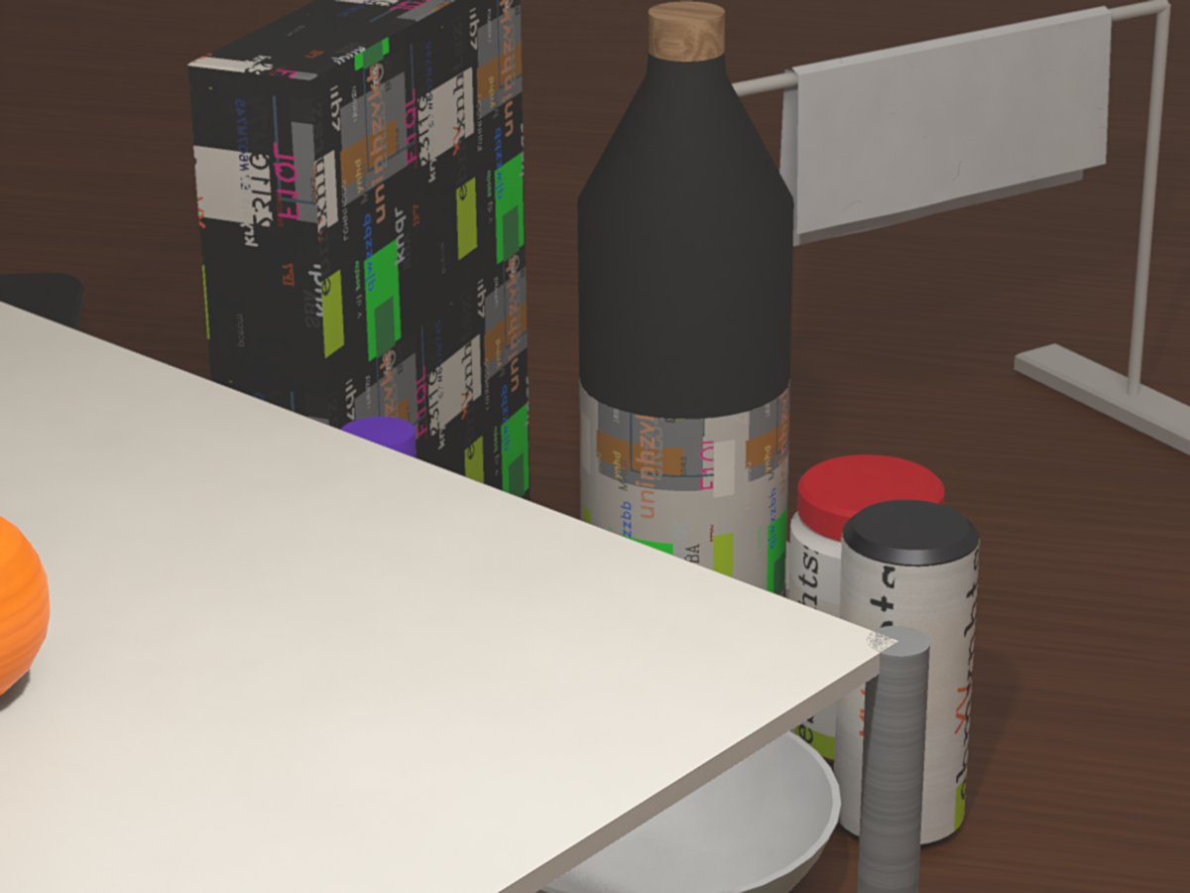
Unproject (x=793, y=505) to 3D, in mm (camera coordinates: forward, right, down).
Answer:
(1361, 101, 30)

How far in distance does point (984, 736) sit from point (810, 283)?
0.549 metres

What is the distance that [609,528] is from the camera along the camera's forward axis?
3.647ft

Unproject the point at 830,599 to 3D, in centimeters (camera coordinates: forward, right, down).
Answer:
(109.3, 9.6, 6.3)

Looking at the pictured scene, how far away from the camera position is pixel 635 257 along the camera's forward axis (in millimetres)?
1054

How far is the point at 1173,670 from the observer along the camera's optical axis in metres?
1.202

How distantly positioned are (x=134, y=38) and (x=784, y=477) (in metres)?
1.193

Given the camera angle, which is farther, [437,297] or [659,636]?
[437,297]

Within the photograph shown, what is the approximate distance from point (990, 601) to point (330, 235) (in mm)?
372

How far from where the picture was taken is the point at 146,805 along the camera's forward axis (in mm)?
678

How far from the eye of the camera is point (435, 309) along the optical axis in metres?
1.209

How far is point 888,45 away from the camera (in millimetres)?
2132

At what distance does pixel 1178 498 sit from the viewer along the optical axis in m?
1.364

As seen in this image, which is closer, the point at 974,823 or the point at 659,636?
the point at 659,636

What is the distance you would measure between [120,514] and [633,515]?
314mm

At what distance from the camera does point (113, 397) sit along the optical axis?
3.007 ft

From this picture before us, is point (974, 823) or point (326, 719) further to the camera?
point (974, 823)

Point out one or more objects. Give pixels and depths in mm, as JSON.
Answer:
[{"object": "bottle", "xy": [687, 317], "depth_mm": 1058}]
